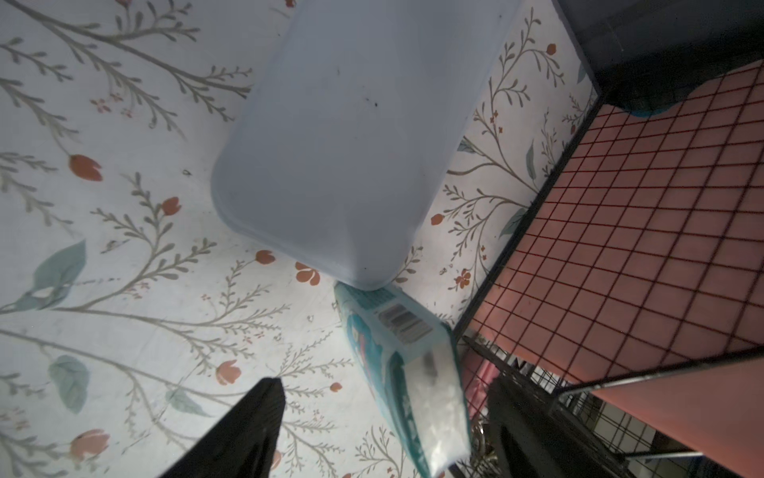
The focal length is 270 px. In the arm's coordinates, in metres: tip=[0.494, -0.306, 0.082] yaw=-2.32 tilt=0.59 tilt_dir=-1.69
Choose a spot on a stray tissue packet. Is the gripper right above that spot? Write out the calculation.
Stray tissue packet: pixel (399, 355)
Where the gripper would land: (380, 390)
Gap right in the picture ≈ 0.002 m
Gap up in the picture ≈ 0.017 m
Picture right, in the arm's axes = (cos(yaw), sin(yaw)) = (cos(-2.32), sin(-2.32)) = (-0.681, -0.732)
Picture up, in the arm's axes = (-sin(yaw), cos(yaw)) = (0.732, -0.681)
Move = gap right · picture right + gap up · picture up = 0.002 · (-0.681, -0.732) + 0.017 · (0.732, -0.681) = (0.011, -0.013) m
Target = tip + move = (0.494, -0.306) + (0.011, -0.013) = (0.505, -0.319) m
Length of the move = √(0.011² + (-0.013)²) = 0.017 m
Lined up (within 0.02 m)? 0.017 < 0.02, so yes
